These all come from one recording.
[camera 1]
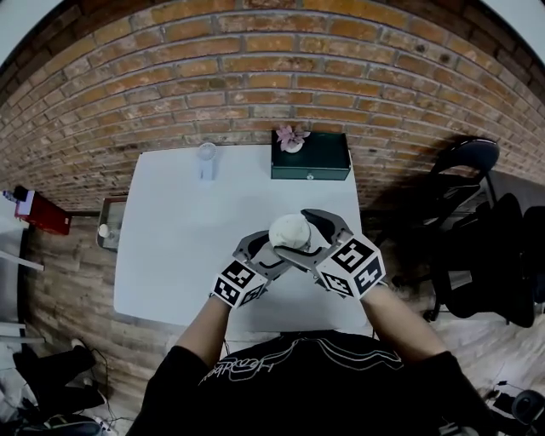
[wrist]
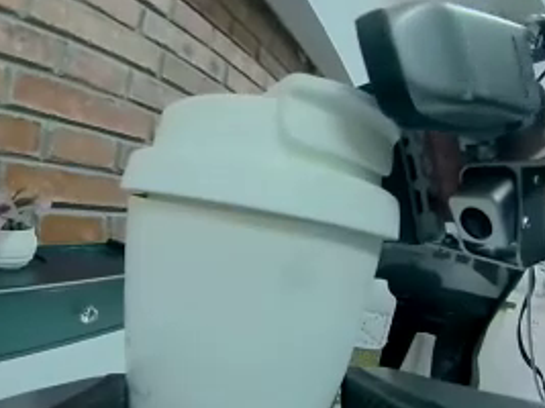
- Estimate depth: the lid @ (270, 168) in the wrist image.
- The lid @ (270, 168) in the wrist image appears at a camera distance of 5.7 centimetres.
